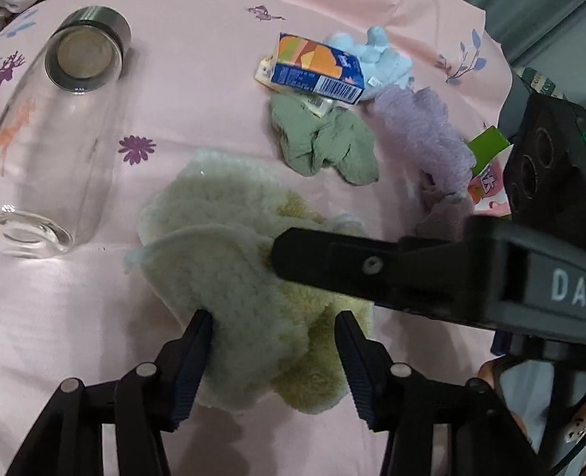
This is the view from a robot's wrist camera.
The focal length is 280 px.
How far is pixel (49, 208) from me, looking through this camera? A rough figure will do. about 0.11 m
Find the distance between the pink printed sheet at (197, 88) and the camera. A rough figure will do. Not visible? Then just say not visible. about 0.19 m
Checking: how far is pixel (202, 58) from my camera right now? A rough figure will do. about 0.20 m
Find an orange-and-blue carton. Give the pixel, then the depth in m. Not visible? Then just say not visible. (314, 70), 0.18 m
Find the cream-and-yellow fluffy folded cloth. Give the pixel, then the depth in m. Not visible? Then just say not visible. (251, 286), 0.11 m
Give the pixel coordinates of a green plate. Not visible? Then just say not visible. not visible
